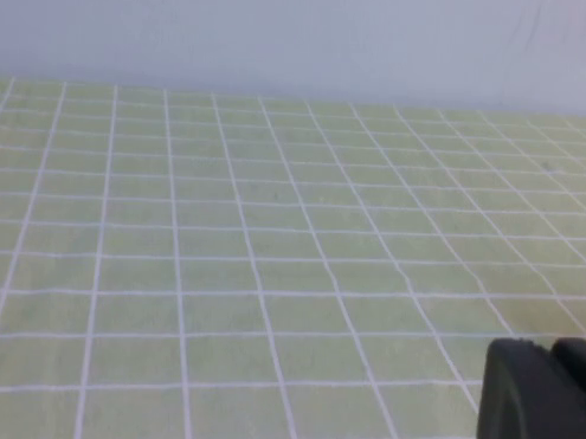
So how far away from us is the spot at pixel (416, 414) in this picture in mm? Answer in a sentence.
It's roughly 369 mm from the lens.

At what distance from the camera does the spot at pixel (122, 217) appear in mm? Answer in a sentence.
It's roughly 510 mm from the lens.

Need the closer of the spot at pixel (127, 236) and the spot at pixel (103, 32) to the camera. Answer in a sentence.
It's the spot at pixel (127, 236).

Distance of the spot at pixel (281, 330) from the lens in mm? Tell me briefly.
417 mm or so.

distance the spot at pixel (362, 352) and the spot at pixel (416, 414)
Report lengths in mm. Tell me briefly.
About 53 mm.

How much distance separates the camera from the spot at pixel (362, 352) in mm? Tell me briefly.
409 mm.

